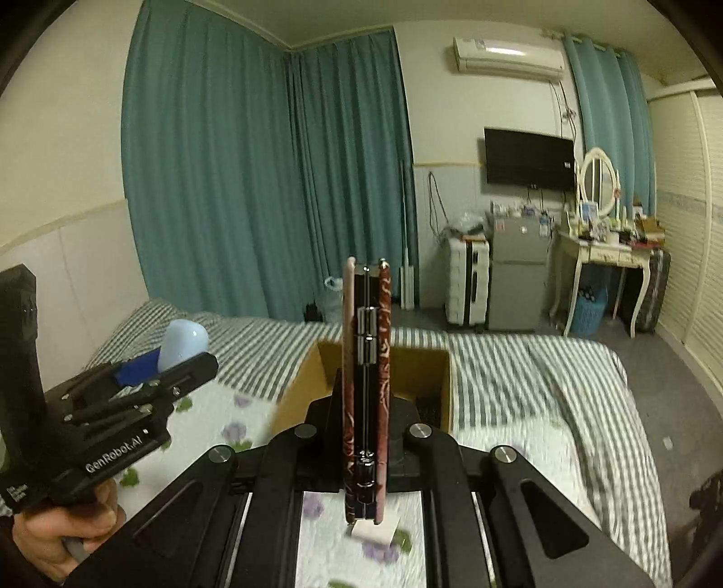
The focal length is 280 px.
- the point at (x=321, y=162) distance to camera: 206.5 centimeters
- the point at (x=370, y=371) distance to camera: 7.0 centimeters
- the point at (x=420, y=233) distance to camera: 208.1 centimeters
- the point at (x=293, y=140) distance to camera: 195.3 centimeters
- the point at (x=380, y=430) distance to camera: 6.8 centimeters
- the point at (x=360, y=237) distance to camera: 226.0 centimeters
